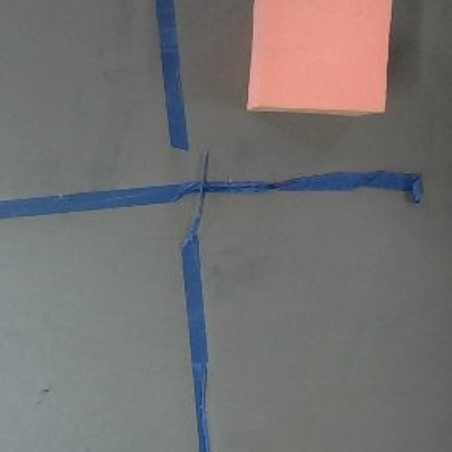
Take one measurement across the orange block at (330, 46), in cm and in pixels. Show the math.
Actual size ≈ 6.4 cm
Opposite edges: (253, 41), (388, 50)
Size in the image = √((388 - 253)² + (50 - 41)²) = 135 px
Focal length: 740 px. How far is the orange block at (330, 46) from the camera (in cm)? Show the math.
Distance from the camera = focal length · actual size / size in the image = 740 · 6.4 / 135 = 35.1 cm
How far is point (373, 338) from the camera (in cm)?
43.9
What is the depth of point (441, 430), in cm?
45.3
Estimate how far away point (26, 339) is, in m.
0.431
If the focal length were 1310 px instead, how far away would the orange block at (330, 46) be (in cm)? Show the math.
Distance from the camera = focal length · actual size / size in the image = 1310 · 6.4 / 135 = 62.1 cm
